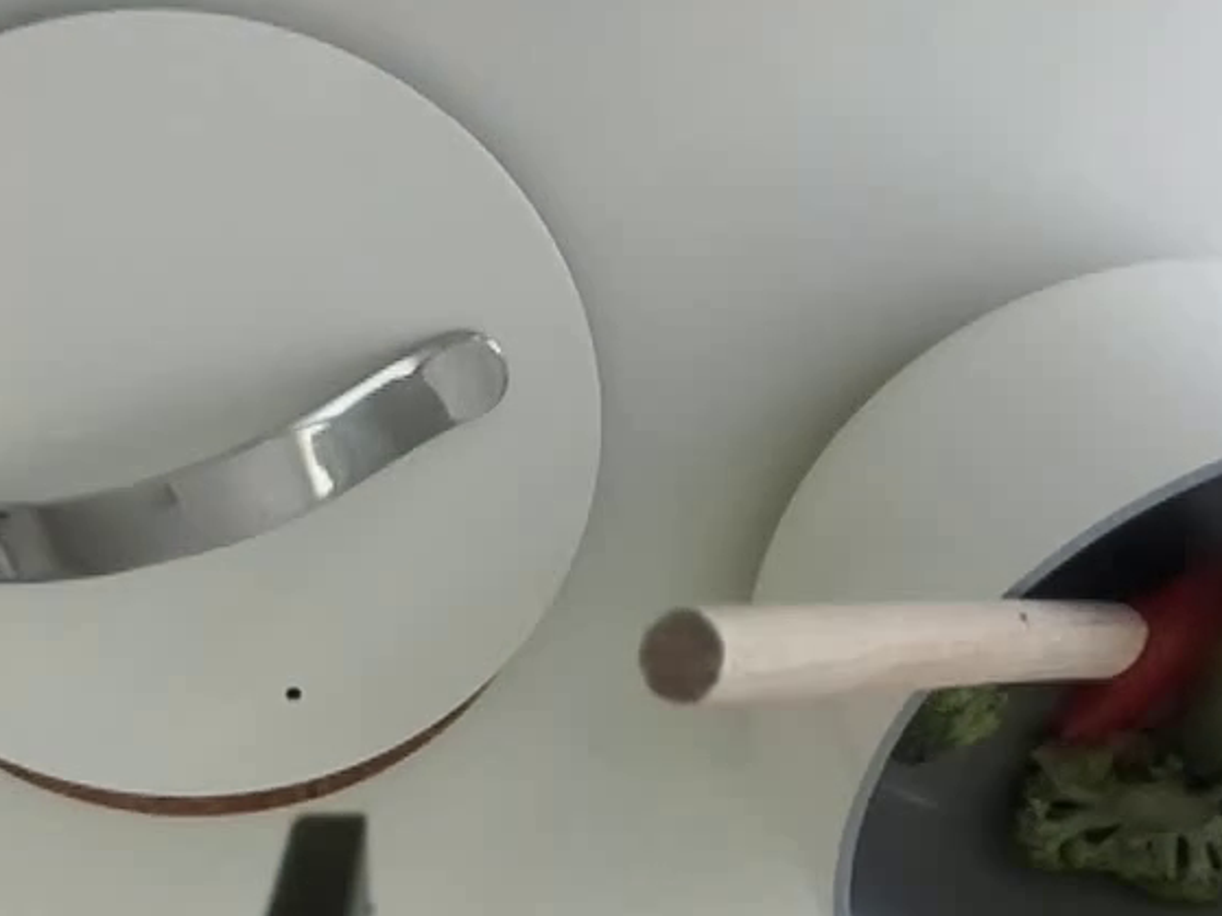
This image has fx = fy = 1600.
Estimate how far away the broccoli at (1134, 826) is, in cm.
47.3
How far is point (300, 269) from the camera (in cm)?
37.2
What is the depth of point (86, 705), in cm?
42.8
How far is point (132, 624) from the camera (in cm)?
41.6
